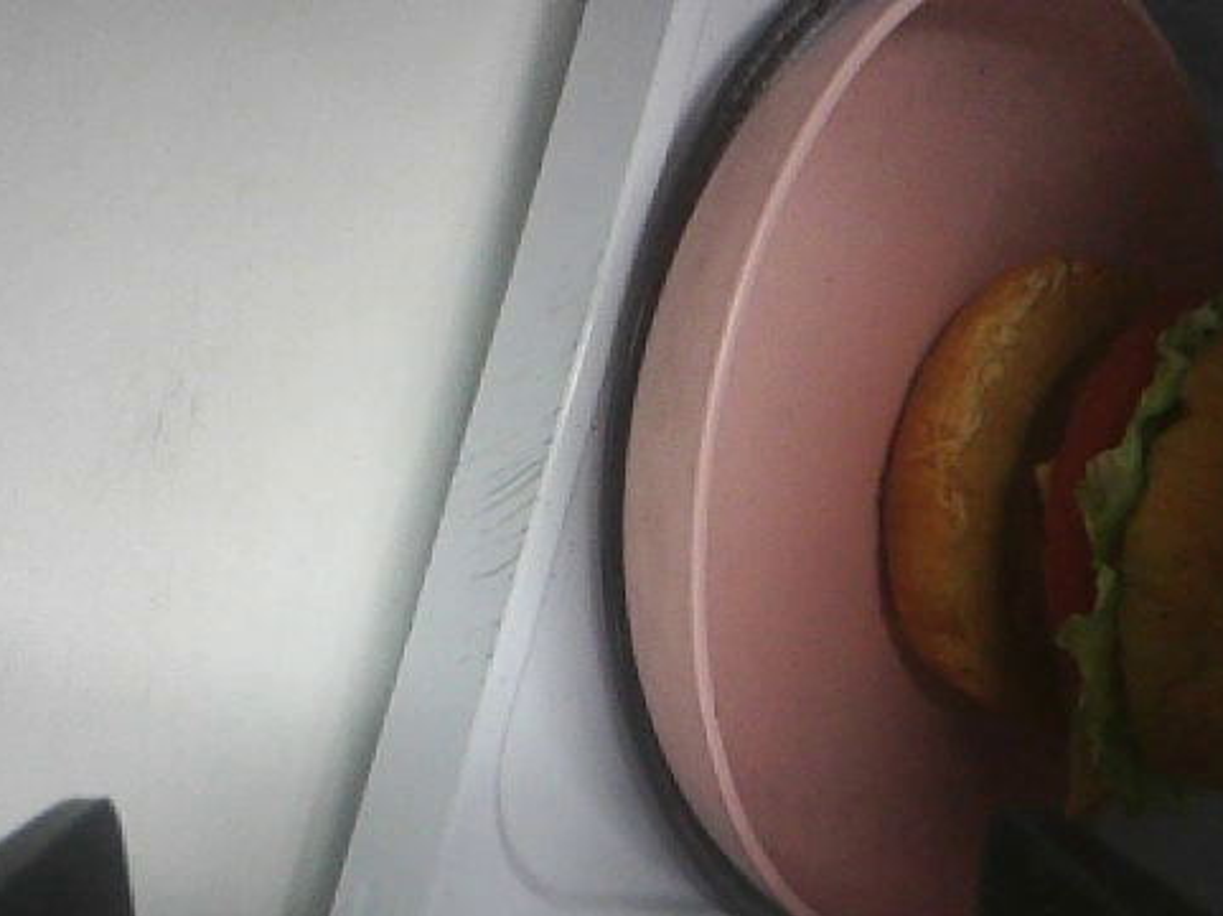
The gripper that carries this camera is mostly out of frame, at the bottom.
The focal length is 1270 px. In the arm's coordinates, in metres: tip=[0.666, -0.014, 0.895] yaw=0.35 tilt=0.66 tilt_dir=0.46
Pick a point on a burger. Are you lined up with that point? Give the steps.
Burger: pixel (1125, 507)
Going straight down, the gripper lands at: (53, 544)
Error right in the image ≈ 0.169 m
Error up in the image ≈ 0.003 m
Image right, in the arm's axes = (cos(yaw), sin(yaw)) = (cos(0.35), sin(0.35)) = (0.939, 0.343)
Image up, in the arm's axes = (-sin(yaw), cos(yaw)) = (-0.343, 0.939)
Move = error right × image right + error up × image up = 0.169 × (0.939, 0.343) + 0.003 × (-0.343, 0.939) = (0.158, 0.061) m
Target = tip + move = (0.666, -0.014) + (0.158, 0.061) = (0.824, 0.047) m
Length of the move = √(0.158² + 0.061²) = 0.169 m
Lined up (within 0.02 m)? 0.169 ≥ 0.02, so no
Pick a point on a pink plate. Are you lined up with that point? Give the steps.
Pink plate: pixel (944, 141)
Going straight down, the gripper lands at: (53, 544)
Error right in the image ≈ 0.174 m
Error up in the image ≈ 0.072 m
Image right, in the arm's axes = (cos(yaw), sin(yaw)) = (cos(0.35), sin(0.35)) = (0.939, 0.343)
Image up, in the arm's axes = (-sin(yaw), cos(yaw)) = (-0.343, 0.939)
Move = error right × image right + error up × image up = 0.174 × (0.939, 0.343) + 0.072 × (-0.343, 0.939) = (0.139, 0.127) m
Target = tip + move = (0.666, -0.014) + (0.139, 0.127) = (0.805, 0.113) m
Length of the move = √(0.139² + 0.127²) = 0.188 m
Lined up (within 0.02 m)? 0.188 ≥ 0.02, so no
